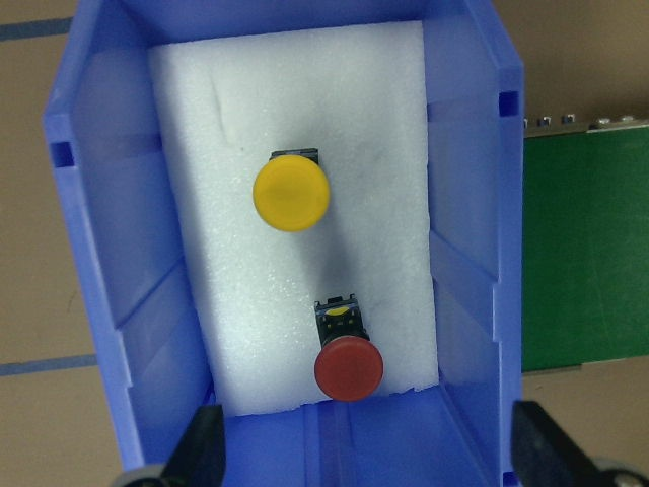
The picture puts the red cap near x=350, y=362 at a depth of 25.7 cm.
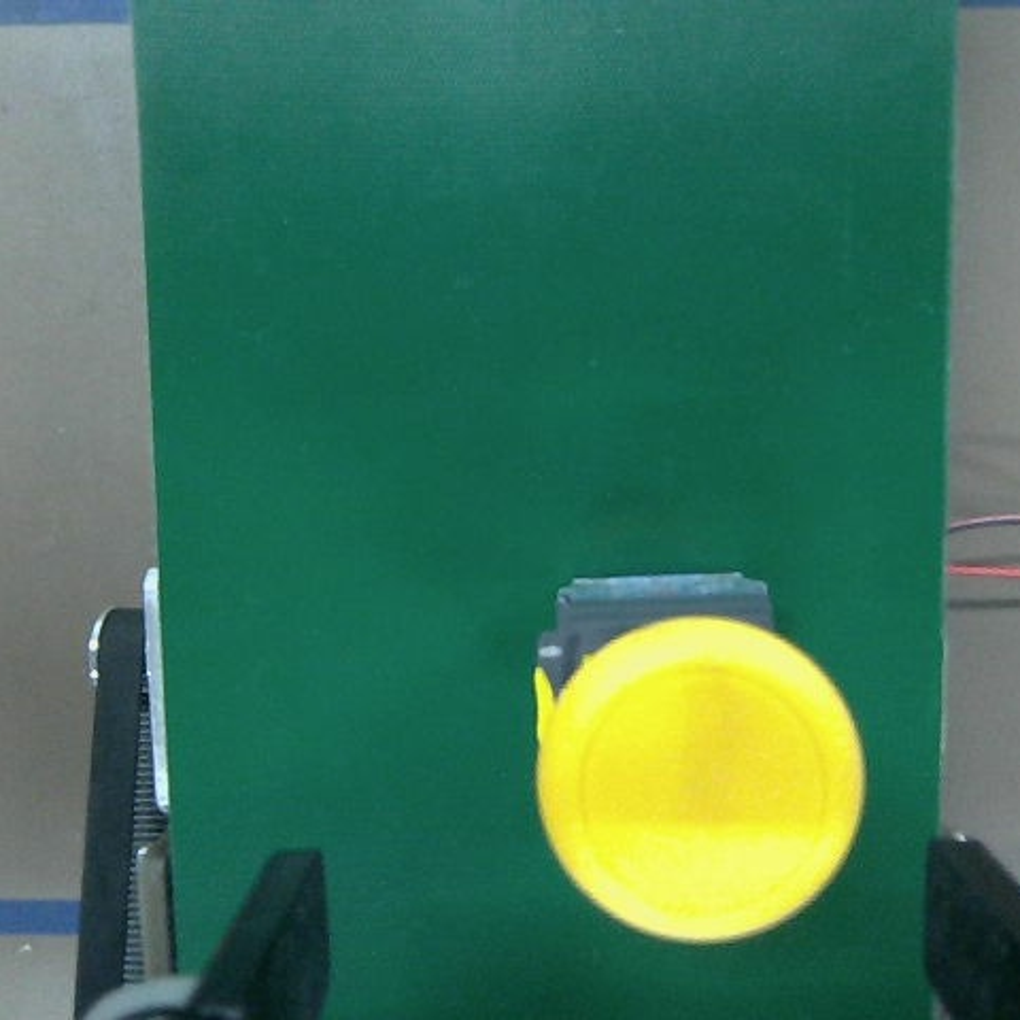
The picture puts the yellow button near x=700, y=759 at a depth of 13.6 cm.
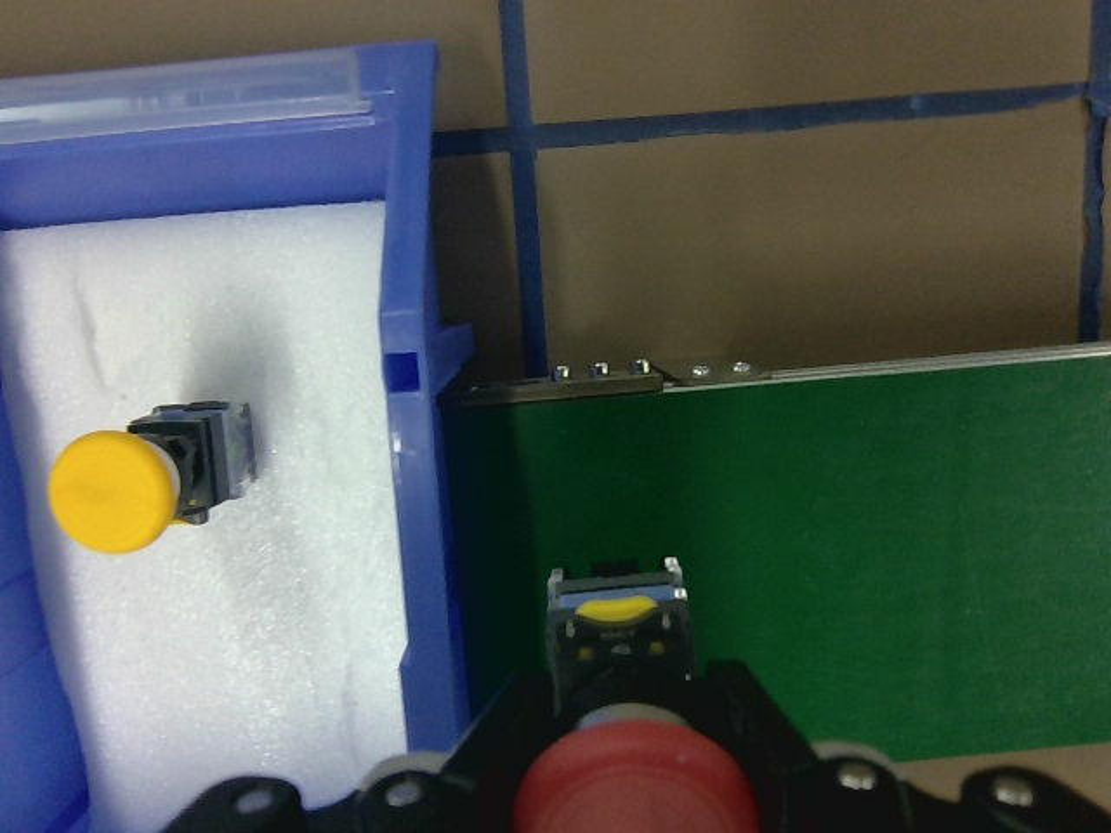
The picture puts the yellow button near x=113, y=481 at a depth of 24.4 cm.
